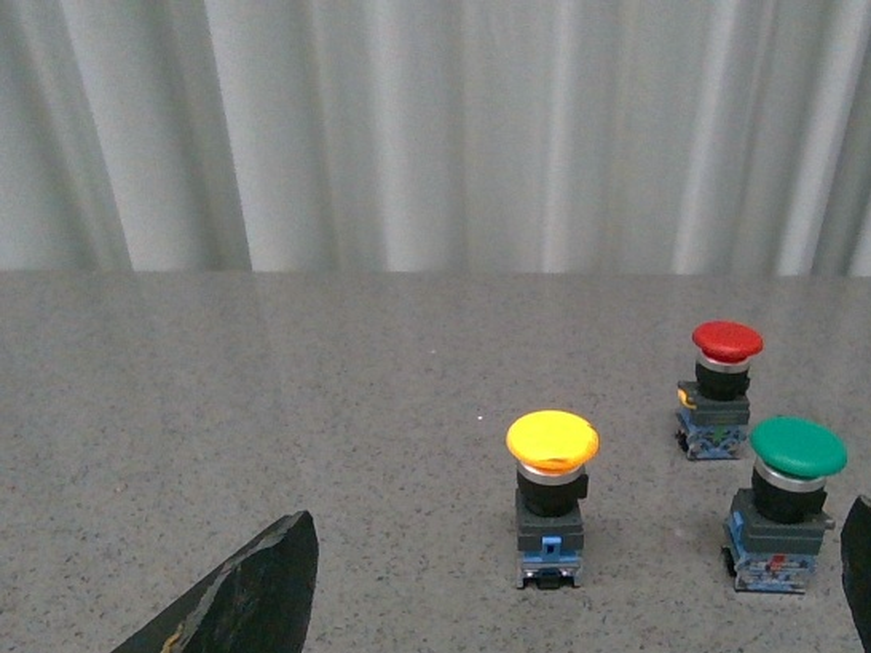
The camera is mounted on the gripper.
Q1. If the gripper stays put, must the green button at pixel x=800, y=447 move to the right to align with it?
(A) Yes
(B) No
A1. (B) No

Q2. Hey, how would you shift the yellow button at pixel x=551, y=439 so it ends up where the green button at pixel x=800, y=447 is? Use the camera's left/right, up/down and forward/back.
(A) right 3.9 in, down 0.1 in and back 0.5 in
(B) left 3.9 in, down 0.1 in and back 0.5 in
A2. (A) right 3.9 in, down 0.1 in and back 0.5 in

